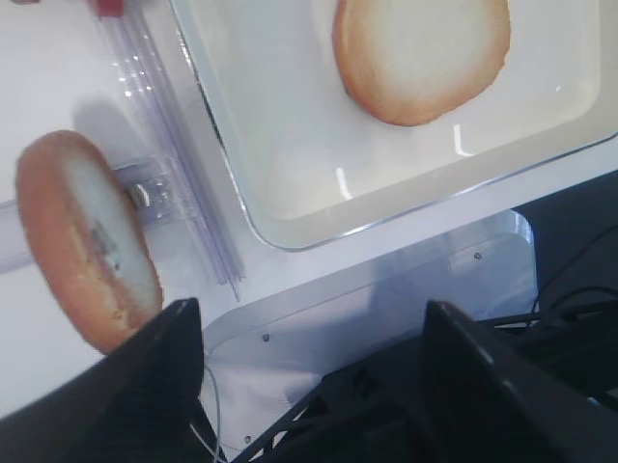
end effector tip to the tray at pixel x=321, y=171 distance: 0.167 m.
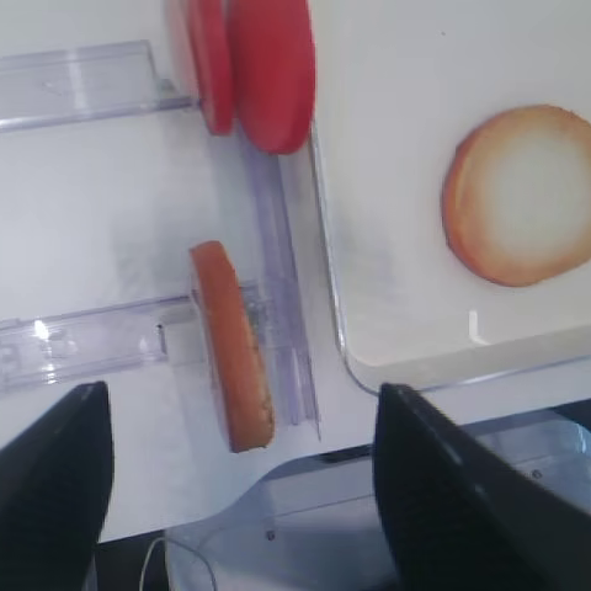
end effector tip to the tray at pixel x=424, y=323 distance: 0.254 m.
